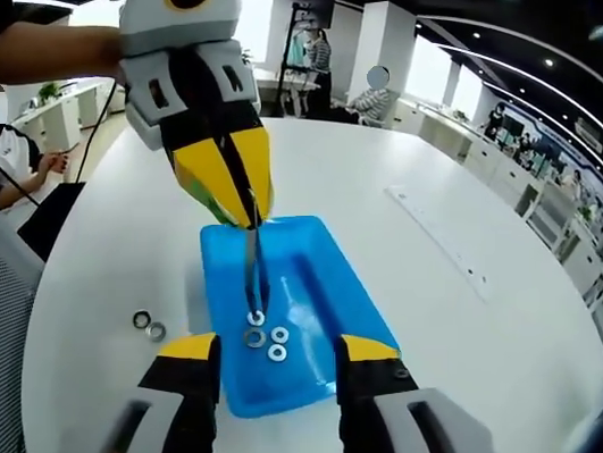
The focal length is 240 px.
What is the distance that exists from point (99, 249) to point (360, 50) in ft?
15.112

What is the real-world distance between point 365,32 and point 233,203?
4668mm

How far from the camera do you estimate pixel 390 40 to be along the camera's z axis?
9.632 feet

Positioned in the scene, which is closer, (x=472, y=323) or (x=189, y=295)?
(x=189, y=295)

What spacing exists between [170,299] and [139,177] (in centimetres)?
26.8

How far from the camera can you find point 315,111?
87.20 inches

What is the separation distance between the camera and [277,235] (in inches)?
9.73

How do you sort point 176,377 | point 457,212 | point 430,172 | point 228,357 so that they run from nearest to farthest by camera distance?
point 176,377 → point 228,357 → point 457,212 → point 430,172

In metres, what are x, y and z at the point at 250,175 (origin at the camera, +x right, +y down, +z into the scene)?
(-0.024, -0.025, 0.112)

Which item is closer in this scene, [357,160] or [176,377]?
[176,377]

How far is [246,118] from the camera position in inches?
4.62

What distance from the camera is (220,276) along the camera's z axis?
0.231 m

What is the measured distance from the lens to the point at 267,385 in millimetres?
157

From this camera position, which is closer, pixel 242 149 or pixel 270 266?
pixel 242 149

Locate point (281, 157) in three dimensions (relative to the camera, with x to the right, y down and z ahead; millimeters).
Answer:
(-41, -144, 484)

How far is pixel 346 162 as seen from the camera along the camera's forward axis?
525 millimetres

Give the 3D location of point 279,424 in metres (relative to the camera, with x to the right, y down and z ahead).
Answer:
(-0.012, 0.149, 0.135)

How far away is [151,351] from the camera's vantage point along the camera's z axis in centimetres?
15.4

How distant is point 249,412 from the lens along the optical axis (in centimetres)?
10.2

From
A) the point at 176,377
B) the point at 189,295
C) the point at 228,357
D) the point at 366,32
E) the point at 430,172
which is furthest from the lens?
the point at 366,32

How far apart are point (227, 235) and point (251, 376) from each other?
0.130 m

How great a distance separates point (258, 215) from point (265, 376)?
0.135 m

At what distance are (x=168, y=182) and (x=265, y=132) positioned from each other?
305mm
